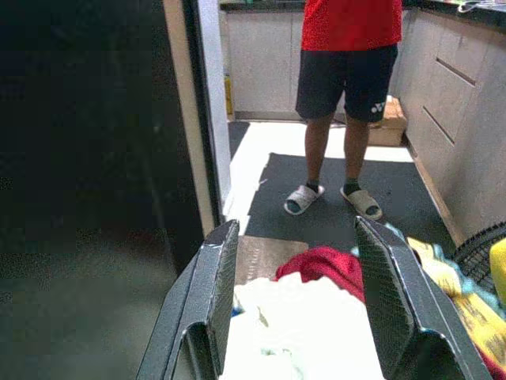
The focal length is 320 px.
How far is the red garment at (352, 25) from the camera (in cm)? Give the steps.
True span ≈ 31.6 cm
Endpoints: (303, 25), (401, 25)
Apparent span = 401 − 303 = 98 px
Depth = focal length × true span / apparent span = 320 × 31.6 / 98 = 103.2 cm
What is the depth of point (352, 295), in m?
0.317
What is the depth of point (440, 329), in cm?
6.4
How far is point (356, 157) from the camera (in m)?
1.365
